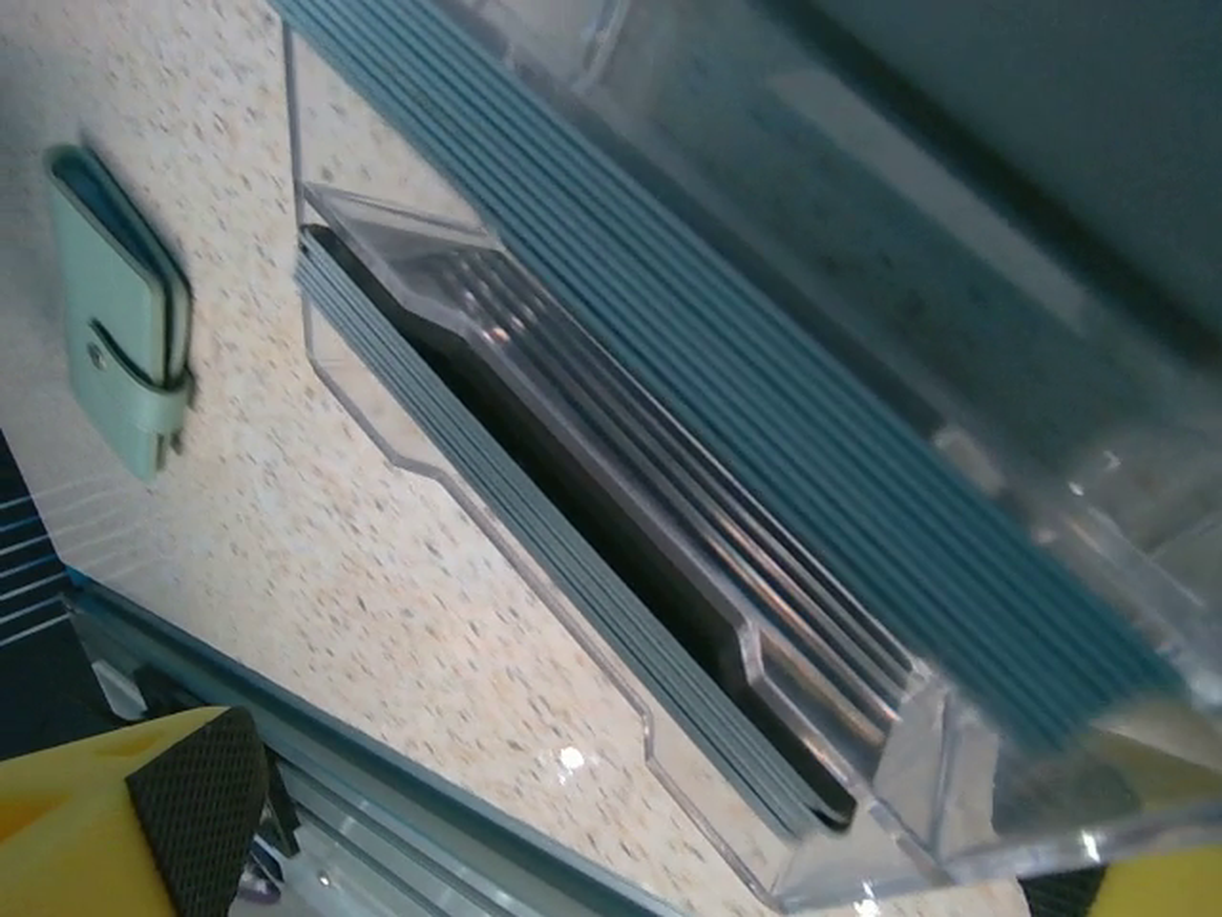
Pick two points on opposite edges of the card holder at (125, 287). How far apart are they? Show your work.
Physical span ≈ 11.6 cm
Opposite edges: (110, 174), (147, 480)
Span in the image = √((147 - 110)² + (480 - 174)²) = 308 px
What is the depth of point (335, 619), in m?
0.27
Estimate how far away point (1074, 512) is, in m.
0.10
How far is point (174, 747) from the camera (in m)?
0.08
